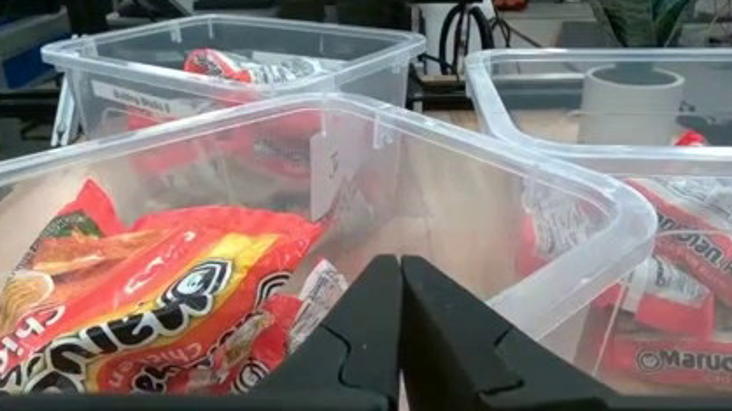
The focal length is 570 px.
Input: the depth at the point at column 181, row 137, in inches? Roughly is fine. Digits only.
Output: 10
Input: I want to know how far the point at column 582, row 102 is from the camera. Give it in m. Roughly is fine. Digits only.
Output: 0.40
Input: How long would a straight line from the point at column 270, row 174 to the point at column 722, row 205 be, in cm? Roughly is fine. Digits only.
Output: 20
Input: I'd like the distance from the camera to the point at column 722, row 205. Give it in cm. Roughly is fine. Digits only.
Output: 25
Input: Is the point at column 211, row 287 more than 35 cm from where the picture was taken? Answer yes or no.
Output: no
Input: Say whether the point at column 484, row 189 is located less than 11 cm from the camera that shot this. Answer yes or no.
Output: no
